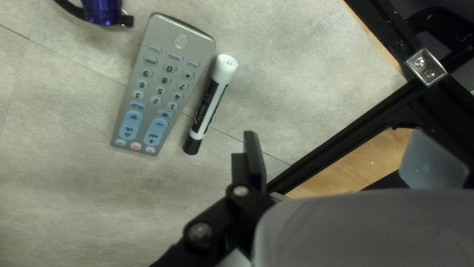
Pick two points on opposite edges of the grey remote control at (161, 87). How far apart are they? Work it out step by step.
Physical span ≈ 4.7 cm
Endpoints: (130, 77), (188, 96)
Span in pixels = √((188 - 130)² + (96 - 77)²) = 61 px
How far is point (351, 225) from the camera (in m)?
0.072
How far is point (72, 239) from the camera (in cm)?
44.4
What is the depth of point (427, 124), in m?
0.240
